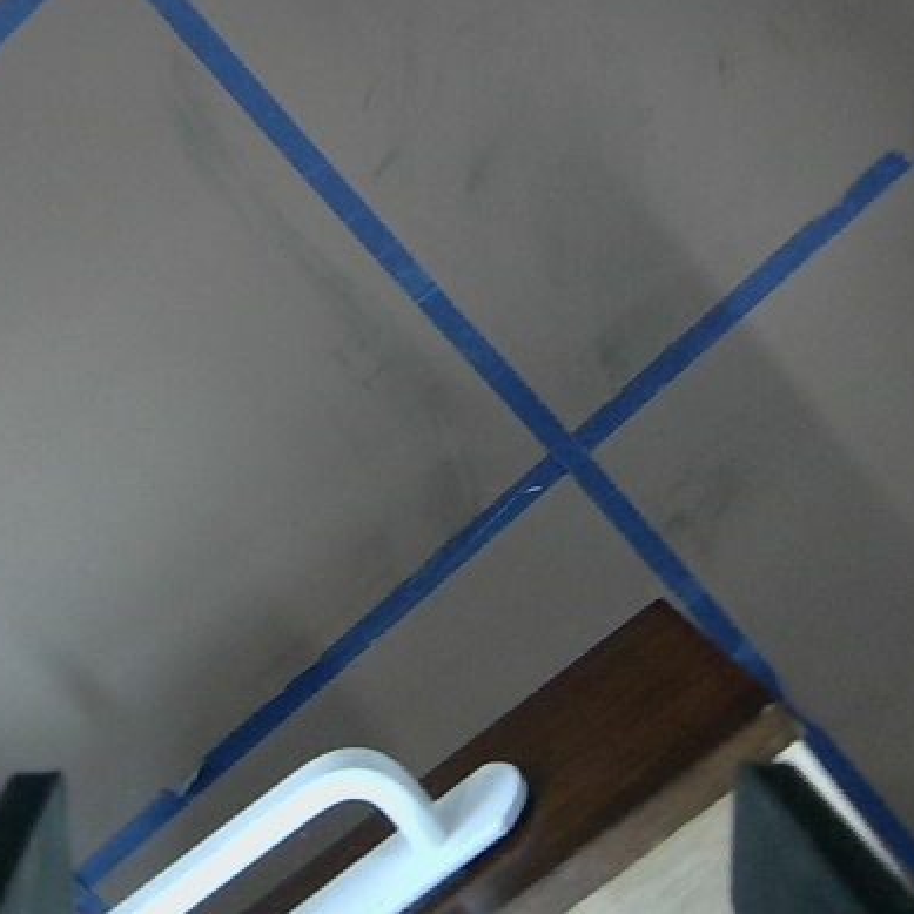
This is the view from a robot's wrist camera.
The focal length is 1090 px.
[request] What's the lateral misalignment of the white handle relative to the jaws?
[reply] Best guess: 0.8 inches to the right.
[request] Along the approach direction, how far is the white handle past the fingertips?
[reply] The white handle is 3.4 inches ahead.
